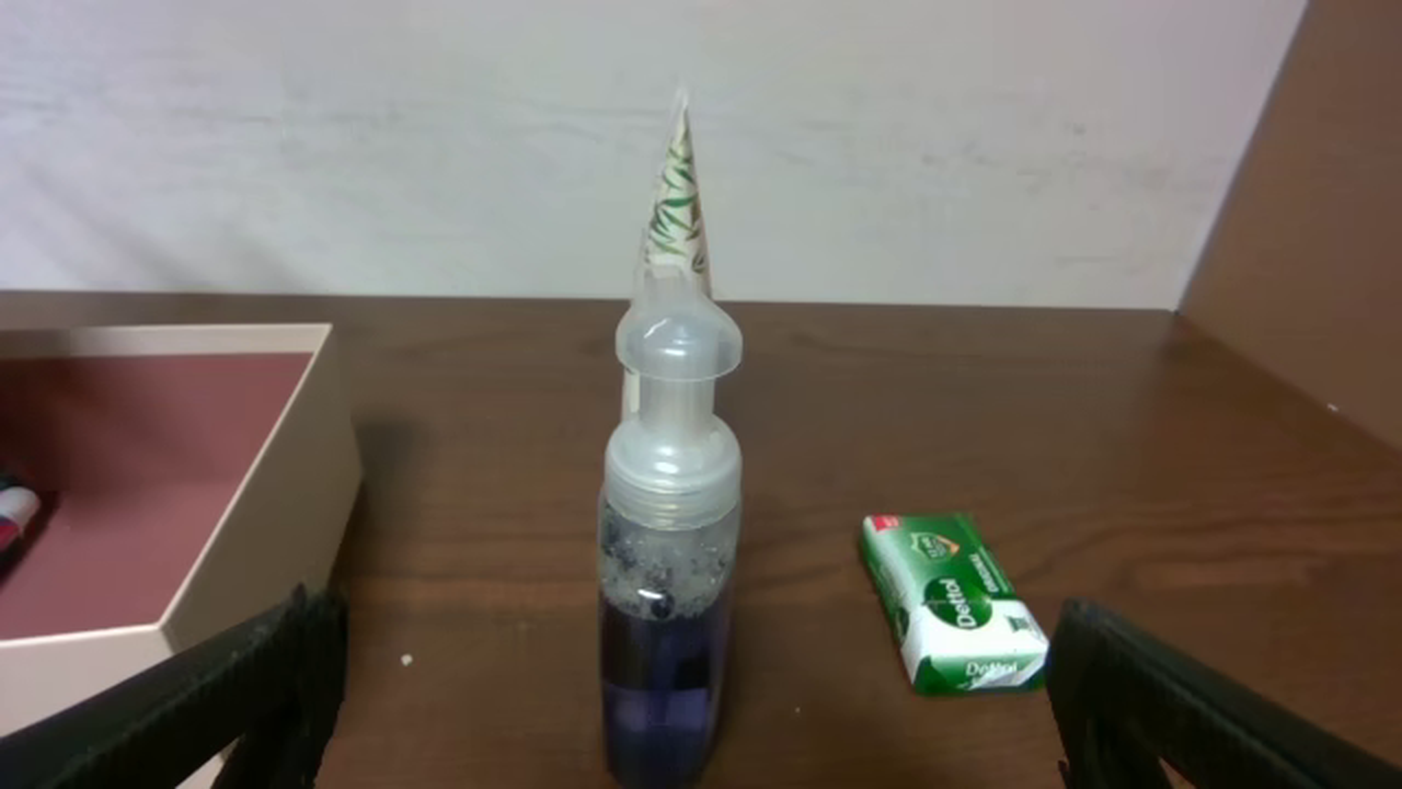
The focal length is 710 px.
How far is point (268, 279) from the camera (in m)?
0.575
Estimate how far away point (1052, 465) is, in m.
0.439
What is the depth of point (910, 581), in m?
0.306
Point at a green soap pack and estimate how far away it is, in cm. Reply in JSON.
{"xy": [971, 638], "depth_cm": 28.1}
